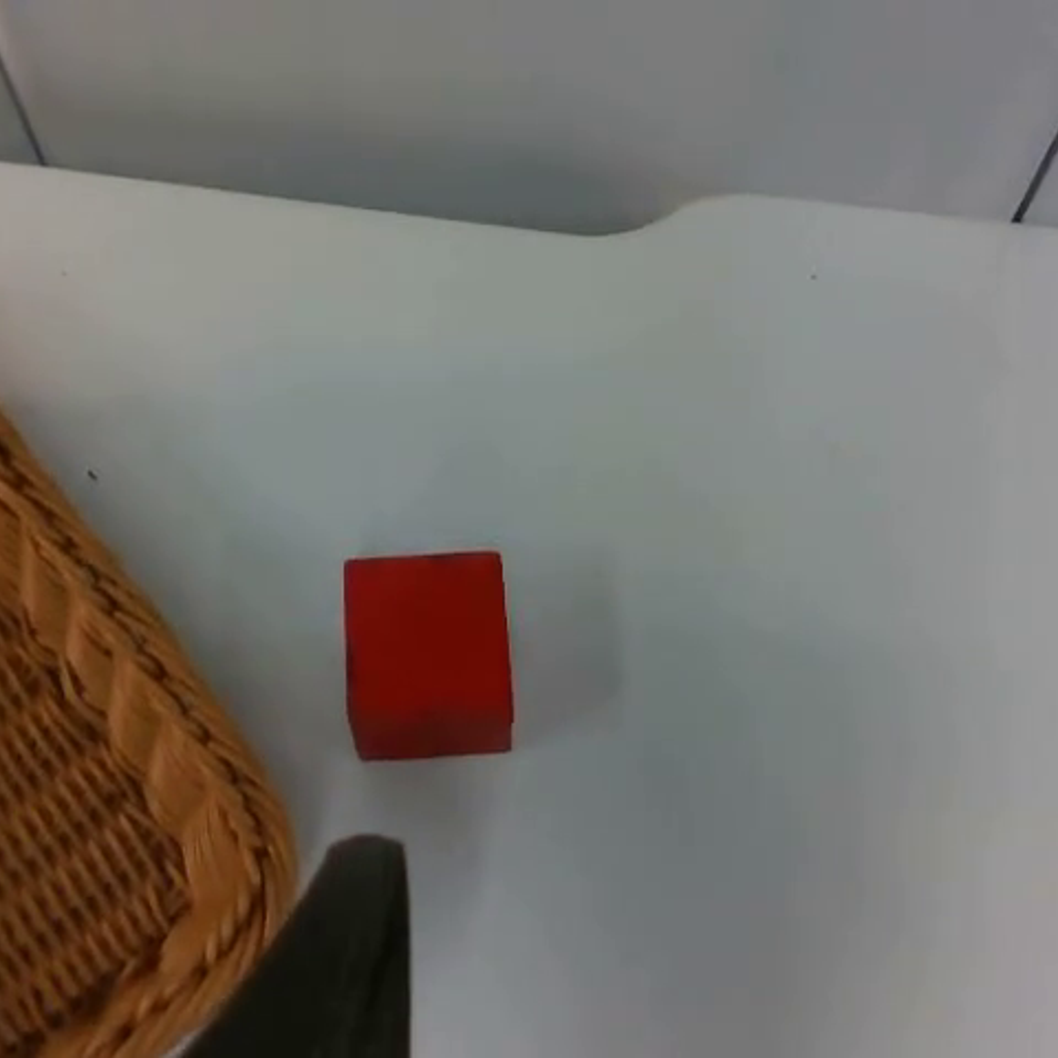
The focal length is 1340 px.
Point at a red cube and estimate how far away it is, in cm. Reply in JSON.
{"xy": [426, 616], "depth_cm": 39.2}
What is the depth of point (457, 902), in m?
0.405
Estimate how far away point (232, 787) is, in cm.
35.3
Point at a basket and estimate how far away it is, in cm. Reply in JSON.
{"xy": [29, 854], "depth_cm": 40.3}
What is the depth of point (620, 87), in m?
0.482
